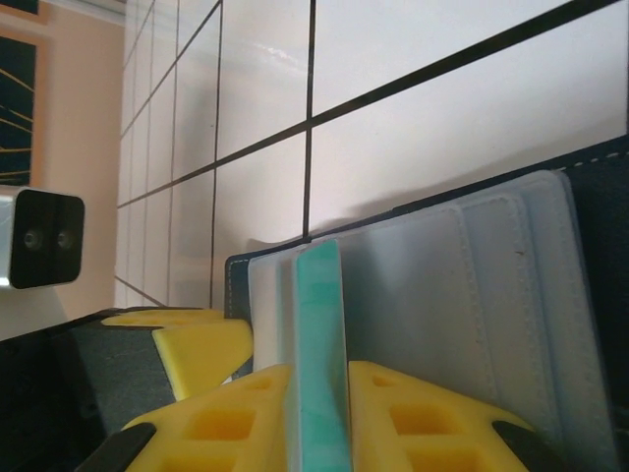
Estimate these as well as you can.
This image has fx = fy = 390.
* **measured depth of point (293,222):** 15 cm
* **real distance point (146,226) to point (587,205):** 38 cm
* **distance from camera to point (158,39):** 37 cm
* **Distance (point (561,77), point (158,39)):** 39 cm
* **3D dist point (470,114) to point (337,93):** 6 cm
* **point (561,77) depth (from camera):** 7 cm
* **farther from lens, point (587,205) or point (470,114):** point (470,114)
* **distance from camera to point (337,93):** 13 cm
